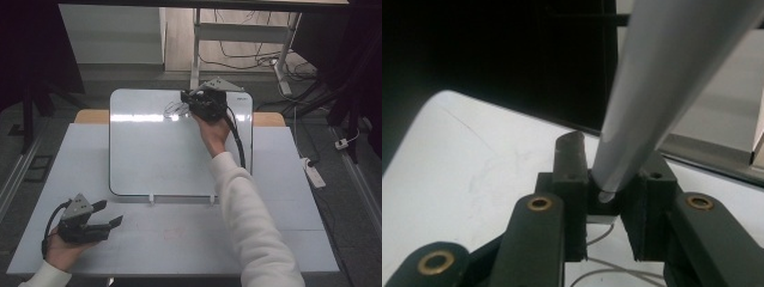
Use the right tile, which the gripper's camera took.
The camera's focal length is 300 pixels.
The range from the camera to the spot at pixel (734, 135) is 143.5 cm.
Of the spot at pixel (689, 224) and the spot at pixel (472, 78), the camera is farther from the spot at pixel (472, 78).
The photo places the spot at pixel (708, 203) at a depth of 7.0 cm.
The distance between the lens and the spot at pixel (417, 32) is 81.4 cm.
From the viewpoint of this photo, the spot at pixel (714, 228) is 6.1 cm away.
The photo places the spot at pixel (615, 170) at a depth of 7.3 cm.
